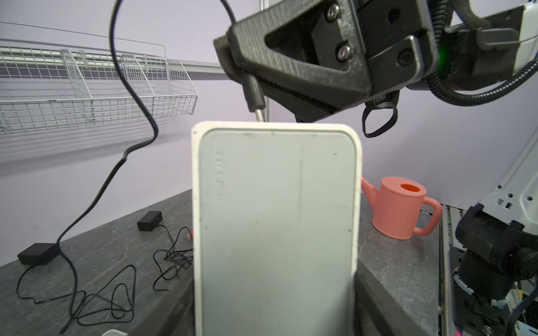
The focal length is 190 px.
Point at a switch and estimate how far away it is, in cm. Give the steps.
Location: (276, 218)
Edges: (192, 228), (358, 228)
Size in the image = 358 − 192 = 166 px
True size ≈ 7.1 cm
Depth = focal length × true size ÷ size in the image = 190 × 7.1 ÷ 166 = 8.1 cm
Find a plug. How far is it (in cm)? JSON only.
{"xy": [254, 96], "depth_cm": 8.6}
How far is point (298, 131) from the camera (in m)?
0.076
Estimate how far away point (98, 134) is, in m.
0.498
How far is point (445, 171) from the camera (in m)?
0.583
